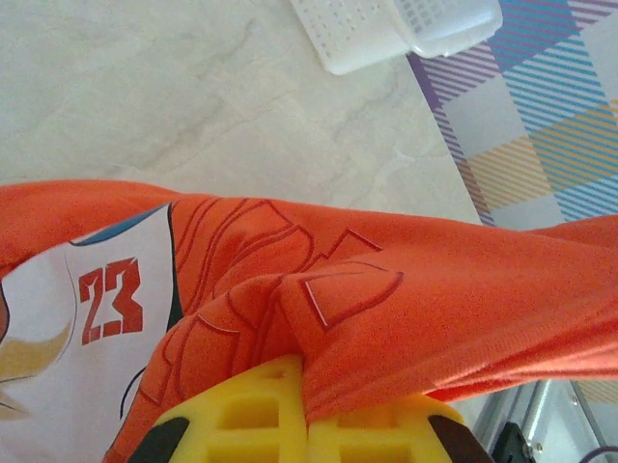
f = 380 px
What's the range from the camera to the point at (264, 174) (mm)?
300
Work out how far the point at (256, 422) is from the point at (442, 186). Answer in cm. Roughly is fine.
45
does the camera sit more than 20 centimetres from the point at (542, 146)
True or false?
true
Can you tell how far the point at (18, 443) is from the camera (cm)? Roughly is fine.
15
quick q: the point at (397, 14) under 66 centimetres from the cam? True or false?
true
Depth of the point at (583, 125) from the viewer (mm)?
458
